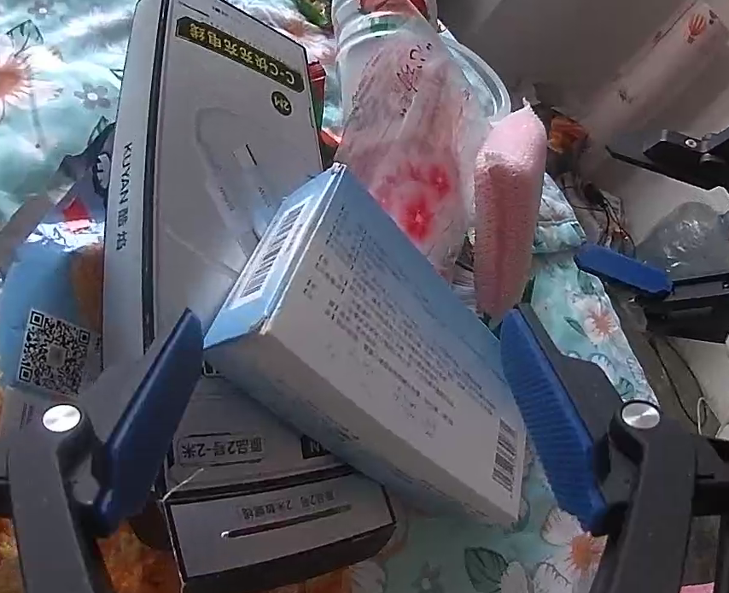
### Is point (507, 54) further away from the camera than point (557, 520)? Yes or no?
yes

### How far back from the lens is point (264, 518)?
146 mm

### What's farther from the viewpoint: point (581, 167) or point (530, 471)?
point (581, 167)

